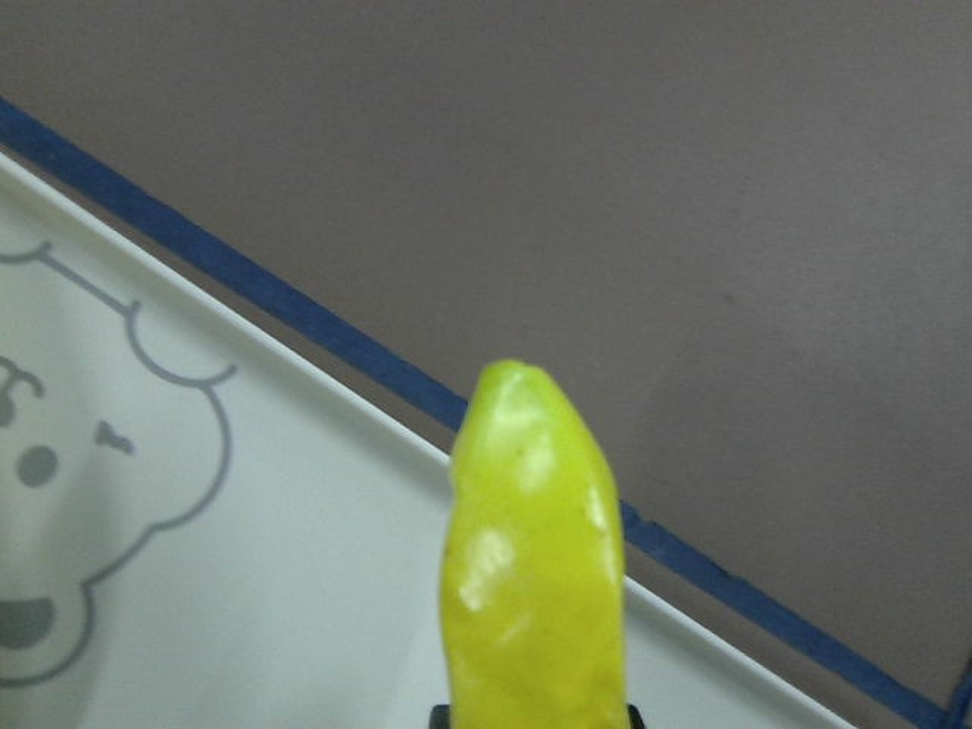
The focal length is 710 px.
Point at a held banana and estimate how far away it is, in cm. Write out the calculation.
Pixel: (530, 562)
Edge pixels: (445, 548), (622, 543)
Size in the image = sqrt((622 - 445)**2 + (548 - 543)**2) = 177 px
Real size ~ 3.5 cm
Depth = focal length * real size / size in the image = 710 * 3.5 / 177 = 14.0 cm
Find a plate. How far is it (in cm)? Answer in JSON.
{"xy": [227, 608], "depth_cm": 18.8}
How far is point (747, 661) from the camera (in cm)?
21.4
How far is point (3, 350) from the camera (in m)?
0.18
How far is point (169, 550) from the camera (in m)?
0.18
